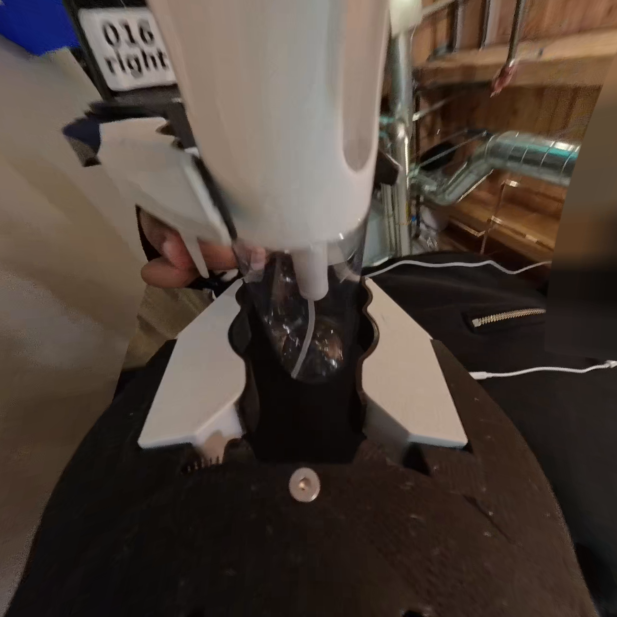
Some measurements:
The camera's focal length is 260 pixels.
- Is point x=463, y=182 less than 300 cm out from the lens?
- Yep.
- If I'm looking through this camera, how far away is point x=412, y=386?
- 7.5 cm.
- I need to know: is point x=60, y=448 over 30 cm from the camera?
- Nope.
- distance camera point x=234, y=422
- 6.8 cm.
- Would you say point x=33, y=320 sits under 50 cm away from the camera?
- Yep.
